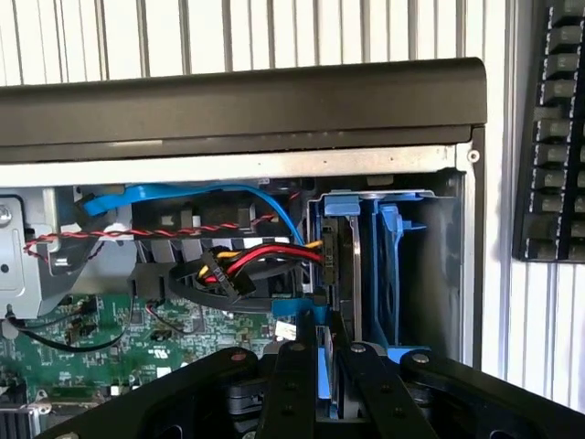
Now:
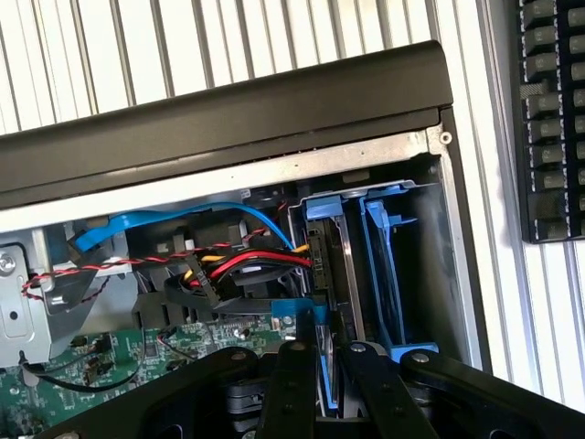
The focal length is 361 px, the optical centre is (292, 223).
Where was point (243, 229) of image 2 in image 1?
[252, 213]
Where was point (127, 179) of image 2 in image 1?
[151, 151]
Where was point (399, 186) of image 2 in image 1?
[415, 193]
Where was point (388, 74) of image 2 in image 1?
[428, 85]
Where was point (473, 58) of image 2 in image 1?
[493, 72]
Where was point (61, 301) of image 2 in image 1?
[65, 263]
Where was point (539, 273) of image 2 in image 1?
[521, 289]
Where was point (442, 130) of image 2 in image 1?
[472, 148]
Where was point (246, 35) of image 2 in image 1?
[272, 12]
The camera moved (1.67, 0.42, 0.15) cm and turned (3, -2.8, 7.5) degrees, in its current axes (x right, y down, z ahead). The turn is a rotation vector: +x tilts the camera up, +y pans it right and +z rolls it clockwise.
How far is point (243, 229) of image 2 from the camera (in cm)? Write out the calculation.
Same point in image 1: (252, 213)
Lens distortion: small
Corrected for the turn = (252, 213) rotated by (-3, 2.8, -7.5) degrees = (270, 236)
Shift in x = 270 - 243 = 27 px
Pixels from centre = 270 - 292 = -22 px
Depth = (focal length * move right - pixels from centre * move ahead) / shift = (361 * 1.67 - (-22) * 0.15) / 27 = (602.87 - (-3.3)) / 27 = 606.17 / 27 = 22.5 cm
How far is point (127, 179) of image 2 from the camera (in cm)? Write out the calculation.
Same point in image 1: (151, 151)
Lens distortion: small
Corrected for the turn = (151, 151) rotated by (-3, 2.8, -7.5) degrees = (165, 189)
Shift in x = 165 - 127 = 38 px
Pixels from centre = 165 - 292 = -127 px
Depth = (focal length * move right - pixels from centre * move ahead) / shift = (361 * 1.67 - (-127) * 0.15) / 38 = (602.87 - (-19.05)) / 38 = 621.92 / 38 = 16.4 cm
